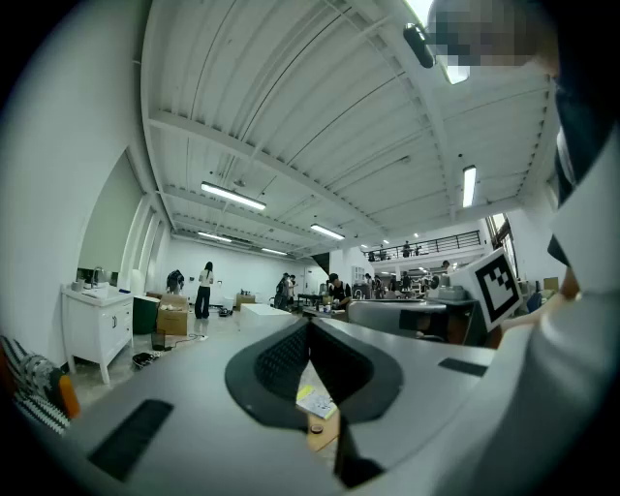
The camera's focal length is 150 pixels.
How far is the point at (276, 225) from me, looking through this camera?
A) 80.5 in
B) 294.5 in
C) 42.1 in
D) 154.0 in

D

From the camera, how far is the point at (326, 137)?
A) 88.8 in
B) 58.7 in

B

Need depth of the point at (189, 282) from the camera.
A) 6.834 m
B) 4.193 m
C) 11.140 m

B

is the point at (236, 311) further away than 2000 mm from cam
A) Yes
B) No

A

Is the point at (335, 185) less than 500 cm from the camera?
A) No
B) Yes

B

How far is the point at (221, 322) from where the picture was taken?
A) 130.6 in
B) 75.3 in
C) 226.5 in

A

